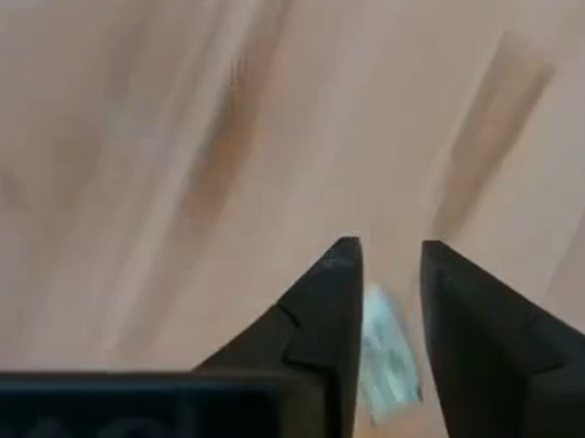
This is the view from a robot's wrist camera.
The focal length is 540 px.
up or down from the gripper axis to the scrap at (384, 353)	down
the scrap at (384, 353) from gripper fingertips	13.0 cm
